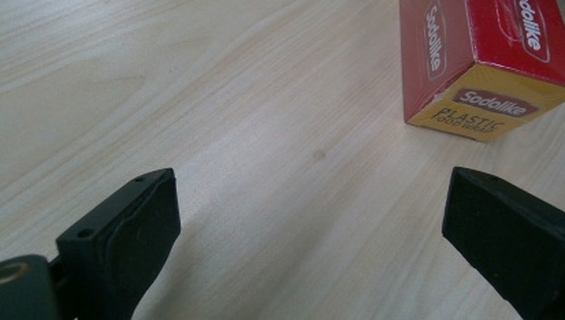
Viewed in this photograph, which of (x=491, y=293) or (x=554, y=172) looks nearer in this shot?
(x=491, y=293)

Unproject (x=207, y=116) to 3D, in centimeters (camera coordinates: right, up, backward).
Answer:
(-3.6, 2.1, -14.2)

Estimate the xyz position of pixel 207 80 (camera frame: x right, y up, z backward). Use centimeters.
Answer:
(-3.8, 4.0, -14.9)

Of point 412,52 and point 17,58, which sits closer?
point 17,58

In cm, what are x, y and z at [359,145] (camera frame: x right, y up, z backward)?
(3.9, 0.7, -15.3)

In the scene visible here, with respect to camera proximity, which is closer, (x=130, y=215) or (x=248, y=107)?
(x=130, y=215)

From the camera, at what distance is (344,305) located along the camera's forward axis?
0.398ft

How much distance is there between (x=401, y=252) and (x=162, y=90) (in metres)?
0.14

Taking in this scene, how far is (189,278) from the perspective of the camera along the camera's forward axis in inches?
4.50

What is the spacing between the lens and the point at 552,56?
12.8 centimetres

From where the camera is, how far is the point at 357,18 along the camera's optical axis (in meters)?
0.19

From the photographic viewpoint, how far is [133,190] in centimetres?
7.5

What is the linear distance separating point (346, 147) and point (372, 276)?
2.45 inches

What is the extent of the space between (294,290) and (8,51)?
6.52 inches

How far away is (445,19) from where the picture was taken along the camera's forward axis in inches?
5.72

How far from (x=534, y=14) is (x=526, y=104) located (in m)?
0.04

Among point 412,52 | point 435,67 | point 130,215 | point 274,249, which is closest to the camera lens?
point 130,215

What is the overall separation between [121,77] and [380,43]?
14.9 cm

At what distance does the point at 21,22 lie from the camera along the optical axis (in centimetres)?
14.1

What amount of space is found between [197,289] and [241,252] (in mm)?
21

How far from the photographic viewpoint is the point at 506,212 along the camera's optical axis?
0.07 meters

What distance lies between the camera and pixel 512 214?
0.225ft

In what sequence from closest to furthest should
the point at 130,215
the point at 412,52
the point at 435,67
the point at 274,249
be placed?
the point at 130,215 → the point at 274,249 → the point at 435,67 → the point at 412,52
